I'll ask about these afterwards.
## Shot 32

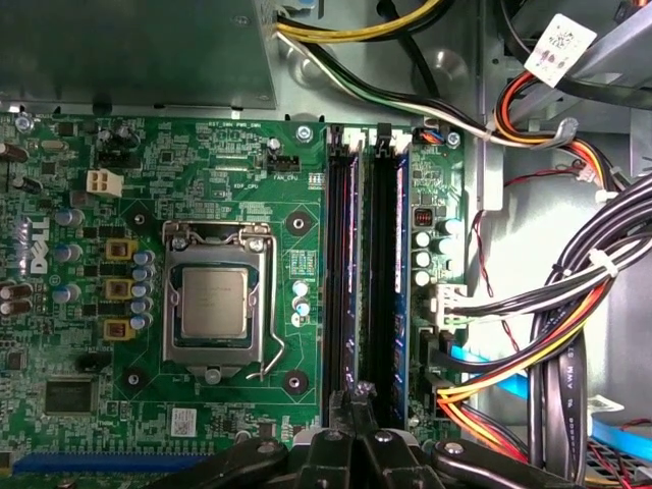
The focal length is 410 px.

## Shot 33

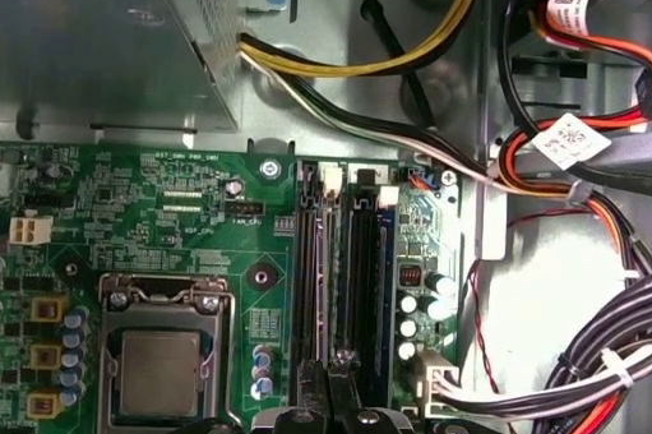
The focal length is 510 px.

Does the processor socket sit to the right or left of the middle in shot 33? left
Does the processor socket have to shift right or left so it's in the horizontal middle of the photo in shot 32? right
